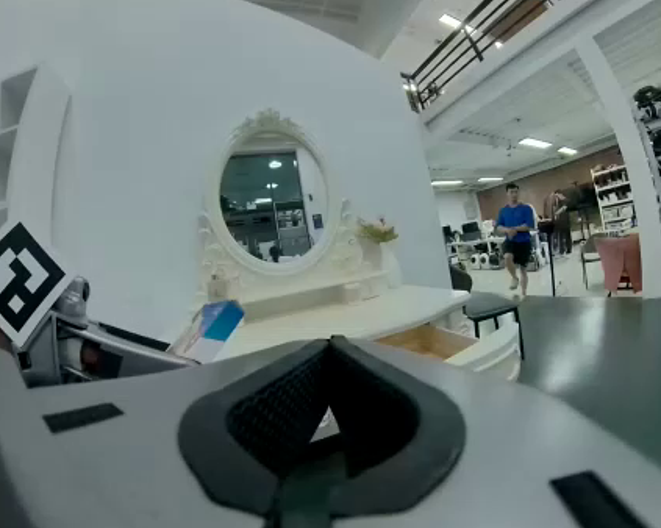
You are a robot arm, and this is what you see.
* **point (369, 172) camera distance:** 105.0 cm.
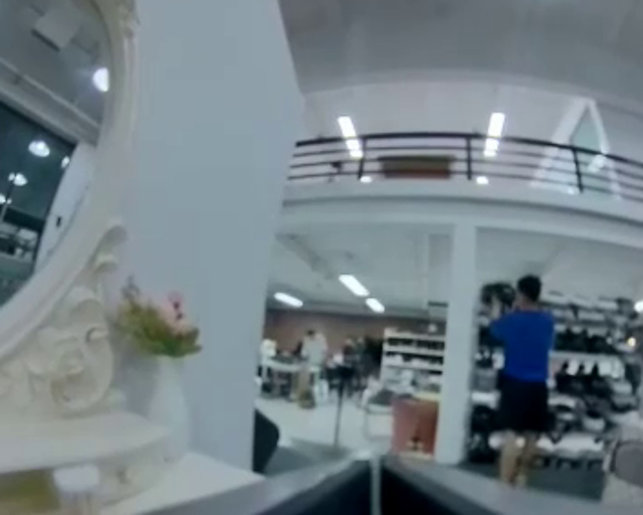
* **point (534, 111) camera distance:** 364.2 cm.
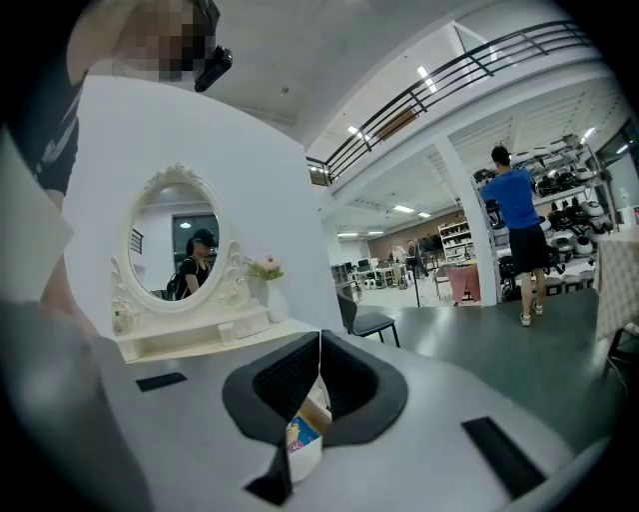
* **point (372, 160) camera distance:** 237.6 cm.
